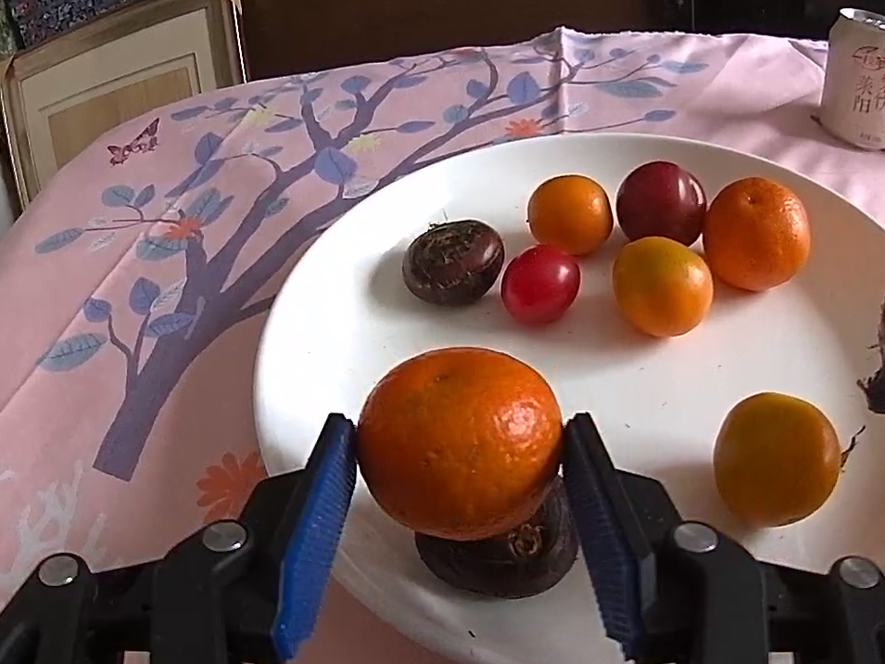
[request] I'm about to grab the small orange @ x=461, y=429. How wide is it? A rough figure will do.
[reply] ~41 millimetres.
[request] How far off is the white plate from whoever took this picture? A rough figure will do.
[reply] ~215 millimetres.
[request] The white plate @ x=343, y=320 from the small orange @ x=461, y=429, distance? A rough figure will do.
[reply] ~119 millimetres.
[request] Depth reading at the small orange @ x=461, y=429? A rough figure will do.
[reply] ~106 millimetres.
